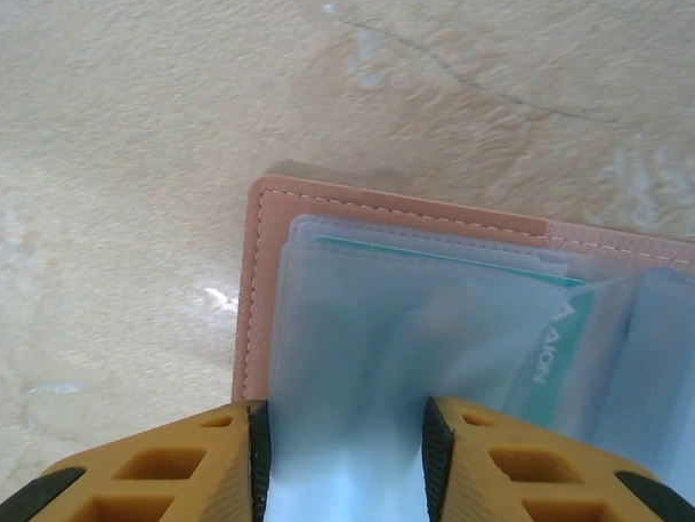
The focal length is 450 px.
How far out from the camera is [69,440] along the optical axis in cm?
13.1

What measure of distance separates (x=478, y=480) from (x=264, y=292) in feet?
0.196

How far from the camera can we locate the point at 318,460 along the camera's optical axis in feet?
0.379

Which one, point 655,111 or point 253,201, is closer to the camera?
point 655,111

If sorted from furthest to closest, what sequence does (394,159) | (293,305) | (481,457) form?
(293,305)
(394,159)
(481,457)

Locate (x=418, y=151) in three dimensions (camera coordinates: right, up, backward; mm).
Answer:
(14, 21, -86)

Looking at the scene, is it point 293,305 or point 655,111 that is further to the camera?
point 293,305

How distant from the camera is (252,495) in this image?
80 mm

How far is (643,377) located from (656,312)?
0.052ft

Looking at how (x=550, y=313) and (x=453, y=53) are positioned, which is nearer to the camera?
(x=453, y=53)

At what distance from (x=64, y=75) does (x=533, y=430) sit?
11.9 centimetres

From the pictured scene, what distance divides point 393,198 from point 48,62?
0.082 metres

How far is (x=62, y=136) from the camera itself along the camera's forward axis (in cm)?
10.2

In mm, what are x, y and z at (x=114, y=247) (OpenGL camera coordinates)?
(-56, 3, -108)

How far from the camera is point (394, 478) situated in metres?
0.113

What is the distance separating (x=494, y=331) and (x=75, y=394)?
0.114 metres

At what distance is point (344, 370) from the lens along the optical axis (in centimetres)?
11.2

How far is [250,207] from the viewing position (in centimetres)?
9.7

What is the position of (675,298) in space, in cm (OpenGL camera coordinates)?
(6.3, -0.7, -8.6)

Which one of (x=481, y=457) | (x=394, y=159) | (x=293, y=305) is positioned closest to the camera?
(x=481, y=457)

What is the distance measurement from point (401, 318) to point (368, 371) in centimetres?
1.6

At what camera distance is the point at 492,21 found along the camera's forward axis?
7.7cm

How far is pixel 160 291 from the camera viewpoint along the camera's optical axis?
0.109 meters
